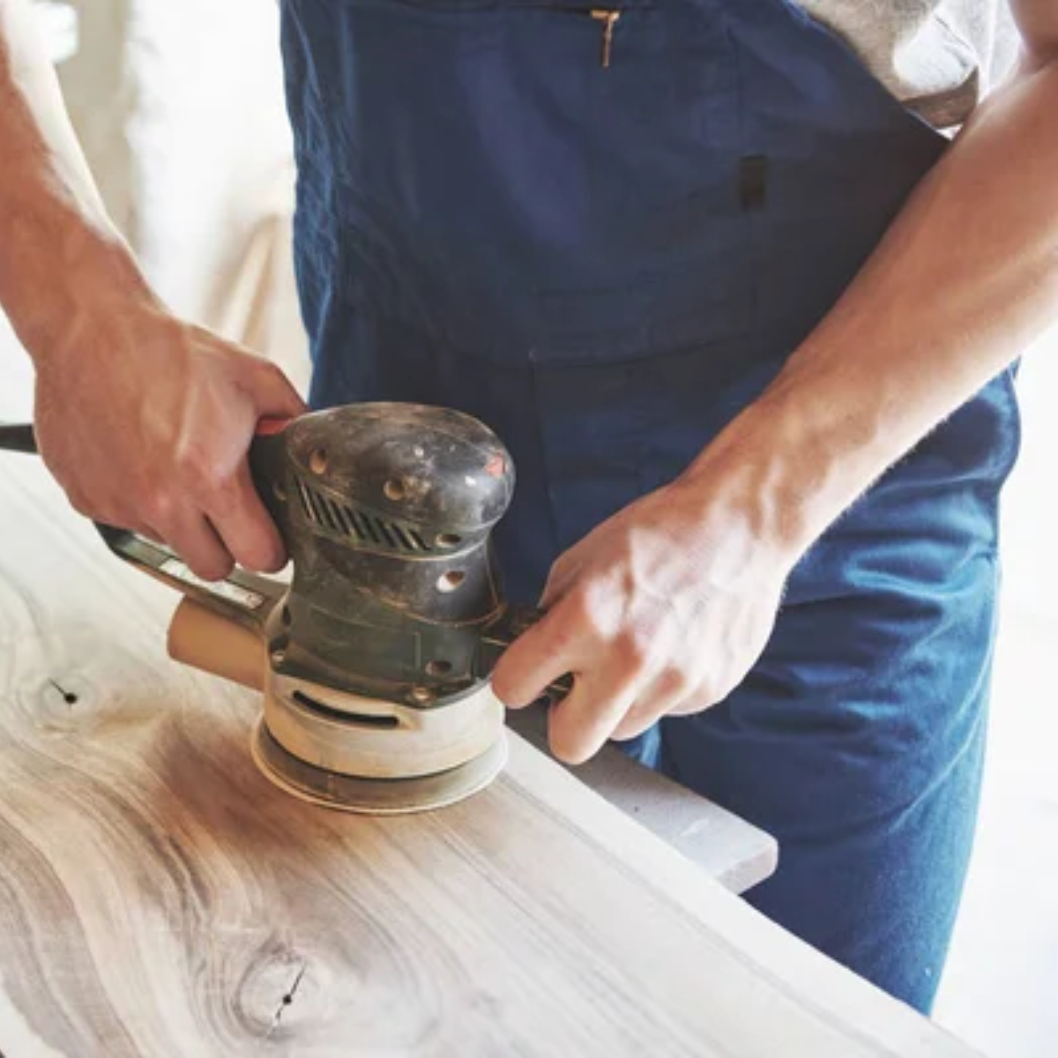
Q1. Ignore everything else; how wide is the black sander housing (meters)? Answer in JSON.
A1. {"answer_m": 0.12}

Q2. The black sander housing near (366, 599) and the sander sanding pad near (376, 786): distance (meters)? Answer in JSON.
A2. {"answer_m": 0.11}

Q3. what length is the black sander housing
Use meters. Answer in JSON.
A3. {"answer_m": 0.20}

